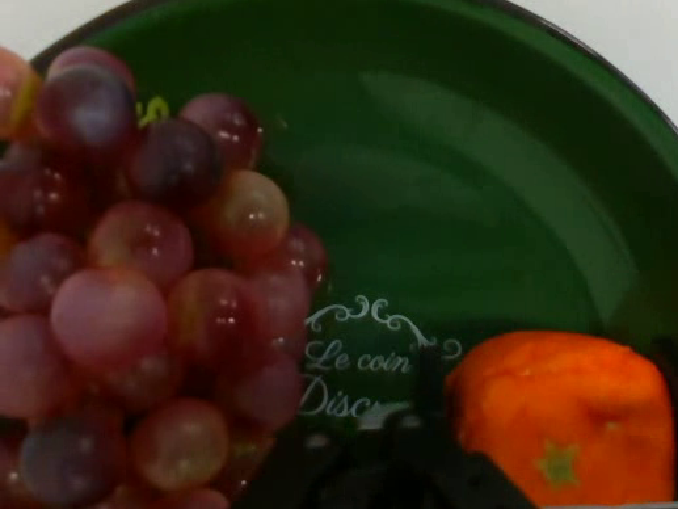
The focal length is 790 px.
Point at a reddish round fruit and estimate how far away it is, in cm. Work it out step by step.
Position in the image: (109, 311)
Edge pixels: (108, 269), (108, 370)
Apparent size = 370 - 269 = 101 px
Real size ~ 2.0 cm
Depth = focal length * real size / apparent size = 790 * 2.0 / 101 = 15.6 cm
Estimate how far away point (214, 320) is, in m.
0.165
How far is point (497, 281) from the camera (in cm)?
21.7
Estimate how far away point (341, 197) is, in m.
0.219
